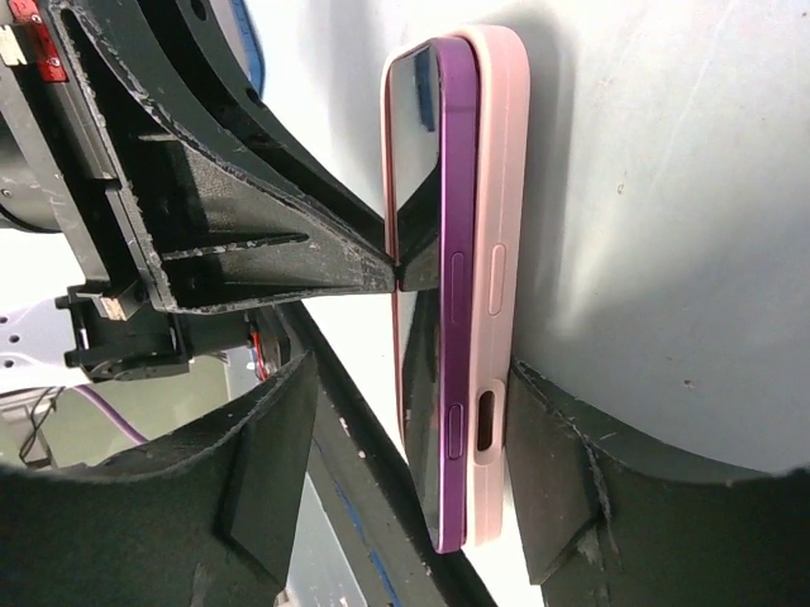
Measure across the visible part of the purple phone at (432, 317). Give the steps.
Real span ≈ 13.7 cm
Endpoints: (432, 39), (432, 538)
Apparent span = 538 - 39 = 499 px
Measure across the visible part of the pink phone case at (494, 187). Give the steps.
Real span ≈ 11.4 cm
Endpoints: (490, 25), (503, 479)
Apparent span = sqrt((503 - 490)^2 + (479 - 25)^2) = 454 px
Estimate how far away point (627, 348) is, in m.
0.112
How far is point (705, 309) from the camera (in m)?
0.094
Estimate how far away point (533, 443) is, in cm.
10.5
